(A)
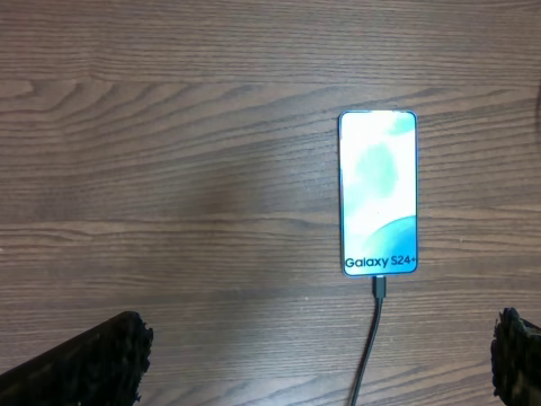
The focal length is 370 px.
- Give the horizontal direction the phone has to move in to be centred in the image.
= left
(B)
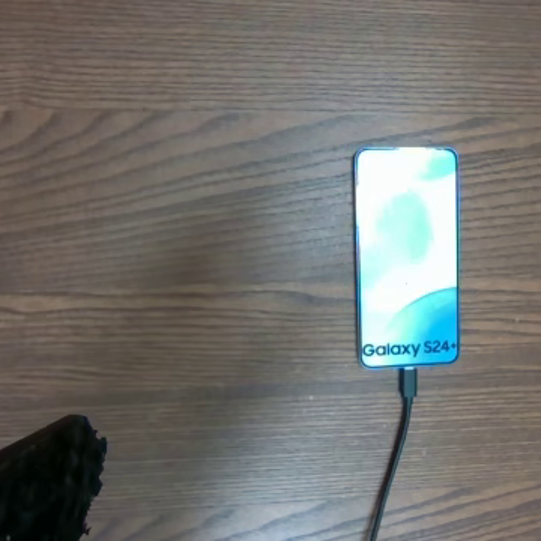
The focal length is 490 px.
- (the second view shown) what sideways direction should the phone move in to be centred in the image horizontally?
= left
